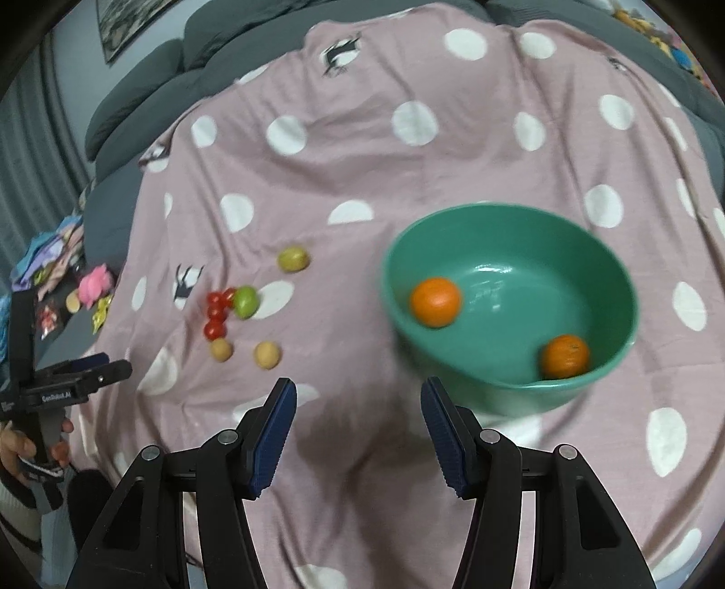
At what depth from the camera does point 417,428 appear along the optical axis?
0.600ft

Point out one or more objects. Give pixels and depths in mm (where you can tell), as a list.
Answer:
- grey sofa (136, 104)
- green bowl (589, 272): 195 mm

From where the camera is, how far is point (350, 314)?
0.936ft

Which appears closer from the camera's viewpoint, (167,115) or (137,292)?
(137,292)

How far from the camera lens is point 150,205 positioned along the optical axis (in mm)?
454

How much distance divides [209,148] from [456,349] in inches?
20.62

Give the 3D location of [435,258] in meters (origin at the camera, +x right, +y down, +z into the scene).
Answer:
(0.073, -0.052, 0.265)

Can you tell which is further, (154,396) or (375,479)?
(154,396)

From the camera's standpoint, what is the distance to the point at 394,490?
146 millimetres

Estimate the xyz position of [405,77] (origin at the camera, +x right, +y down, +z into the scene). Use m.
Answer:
(0.066, -0.344, 0.303)

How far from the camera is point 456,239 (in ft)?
0.871

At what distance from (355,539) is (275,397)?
117 millimetres

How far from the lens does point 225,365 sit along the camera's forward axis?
0.932 feet

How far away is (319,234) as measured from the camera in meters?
0.392

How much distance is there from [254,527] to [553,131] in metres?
0.621

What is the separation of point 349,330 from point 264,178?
13.10 inches

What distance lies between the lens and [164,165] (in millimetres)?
455

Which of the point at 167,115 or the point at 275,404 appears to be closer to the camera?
the point at 275,404
